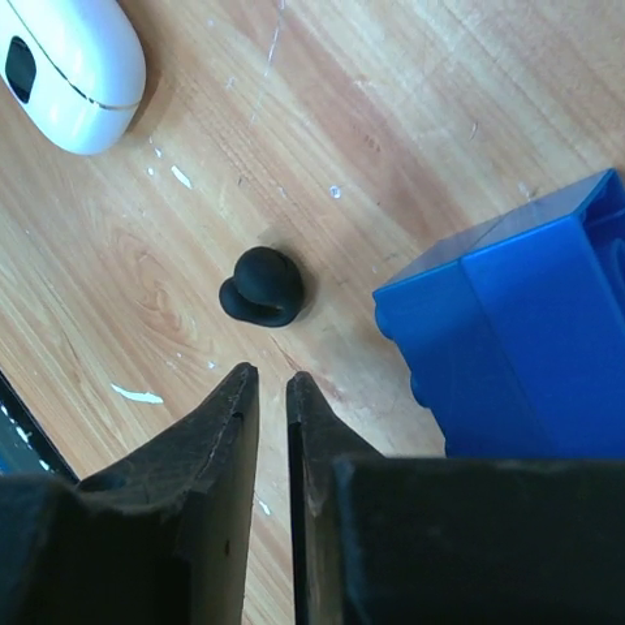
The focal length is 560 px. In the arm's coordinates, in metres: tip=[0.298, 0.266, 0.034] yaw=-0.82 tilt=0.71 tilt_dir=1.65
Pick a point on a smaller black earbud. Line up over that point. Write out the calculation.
Smaller black earbud: pixel (264, 288)
Where the gripper would land: (311, 346)
Offset right in the picture ≈ -0.006 m
Offset up in the picture ≈ 0.021 m
Picture right, in the arm's axes = (cos(yaw), sin(yaw)) = (cos(-0.82), sin(-0.82)) = (0.682, -0.731)
Picture up, in the arm's axes = (-sin(yaw), cos(yaw)) = (0.731, 0.682)
Move = offset right * picture right + offset up * picture up = -0.006 * (0.682, -0.731) + 0.021 * (0.731, 0.682) = (0.011, 0.019) m
Goal = tip + move = (0.298, 0.266) + (0.011, 0.019) = (0.309, 0.285) m
Length of the move = sqrt(0.011^2 + 0.019^2) = 0.022 m
Lined up to begin with (within 0.02 m)? 0.022 >= 0.02, so no
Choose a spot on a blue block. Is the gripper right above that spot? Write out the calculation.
Blue block: pixel (555, 352)
Where the gripper would land: (311, 346)
Offset right in the picture ≈ 0.068 m
Offset up in the picture ≈ 0.036 m
Picture right, in the arm's axes = (cos(yaw), sin(yaw)) = (cos(-0.82), sin(-0.82)) = (0.682, -0.731)
Picture up, in the arm's axes = (-sin(yaw), cos(yaw)) = (0.731, 0.682)
Move = offset right * picture right + offset up * picture up = 0.068 * (0.682, -0.731) + 0.036 * (0.731, 0.682) = (0.073, -0.025) m
Goal = tip + move = (0.298, 0.266) + (0.073, -0.025) = (0.371, 0.241) m
Length of the move = sqrt(0.073^2 + (-0.025)^2) = 0.077 m
Lined up (within 0.02 m)? 0.077 >= 0.02, so no
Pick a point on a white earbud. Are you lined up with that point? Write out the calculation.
White earbud: pixel (64, 72)
Where the gripper would land: (311, 346)
Offset right in the picture ≈ -0.061 m
Offset up in the picture ≈ 0.074 m
Picture right, in the arm's axes = (cos(yaw), sin(yaw)) = (cos(-0.82), sin(-0.82)) = (0.682, -0.731)
Picture up, in the arm's axes = (-sin(yaw), cos(yaw)) = (0.731, 0.682)
Move = offset right * picture right + offset up * picture up = -0.061 * (0.682, -0.731) + 0.074 * (0.731, 0.682) = (0.012, 0.095) m
Goal = tip + move = (0.298, 0.266) + (0.012, 0.095) = (0.310, 0.361) m
Length of the move = sqrt(0.012^2 + 0.095^2) = 0.096 m
Lined up (within 0.02 m)? 0.096 >= 0.02, so no
